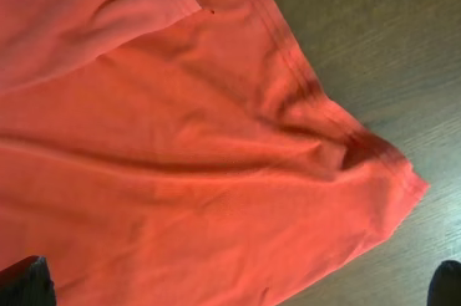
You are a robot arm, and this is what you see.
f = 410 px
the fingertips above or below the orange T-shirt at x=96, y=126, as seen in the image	below
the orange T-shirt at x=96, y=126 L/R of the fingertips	left
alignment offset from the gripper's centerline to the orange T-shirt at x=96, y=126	left by 12.6 cm; down by 6.9 cm
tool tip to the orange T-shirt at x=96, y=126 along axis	24.7 cm
